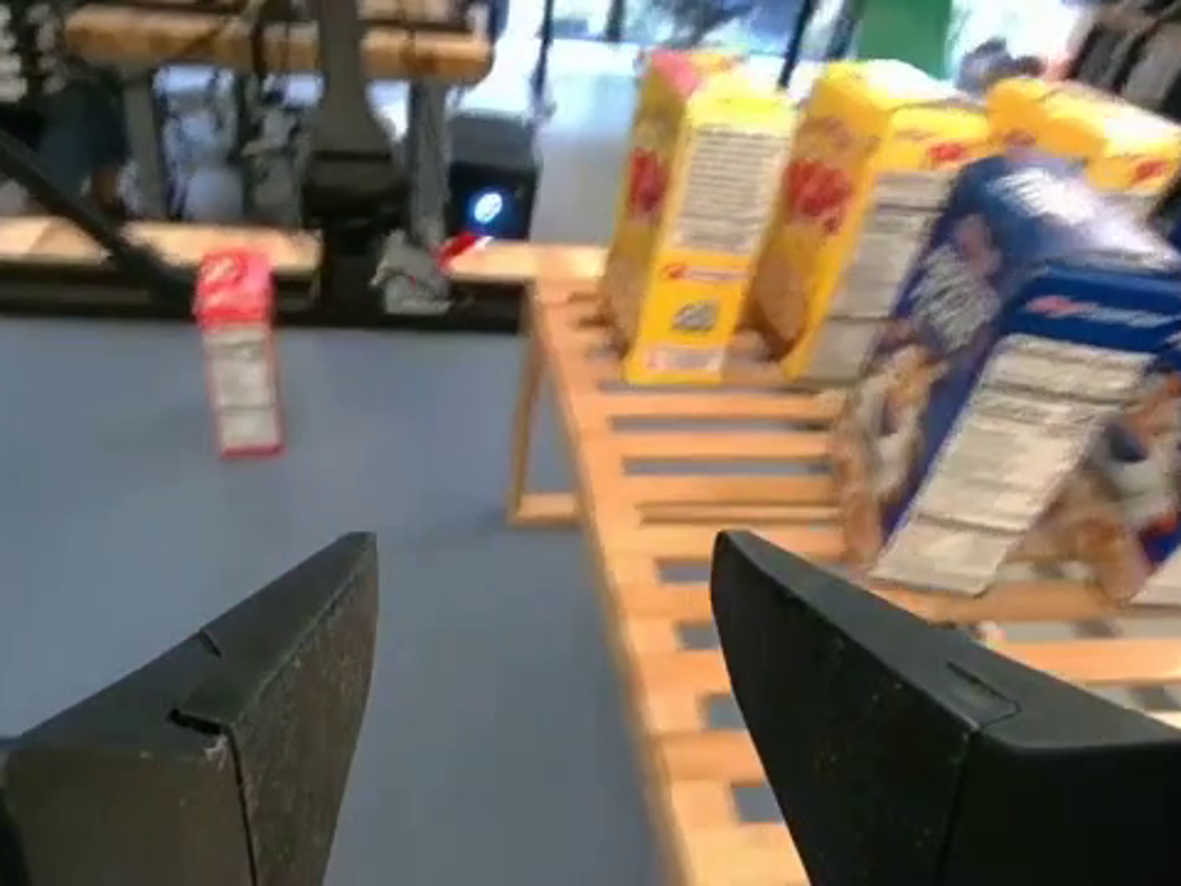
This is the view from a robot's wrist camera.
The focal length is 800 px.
Would the small red cardboard cereal box at 234,294 go between two walls 2 cm apart?
No
Before I do anything, I need to know how wide the blue cereal box at 1039,308 is. (in cm)
7.3 cm
I'm curious how long the blue cereal box at 1039,308 is. (in cm)
13.1 cm
What length does the small red cardboard cereal box at 234,294 have, in cm?
13.7 cm
Can you tell me whether the yellow cereal box at 709,131 or the blue cereal box at 1039,308 is closer to the camera?
The blue cereal box
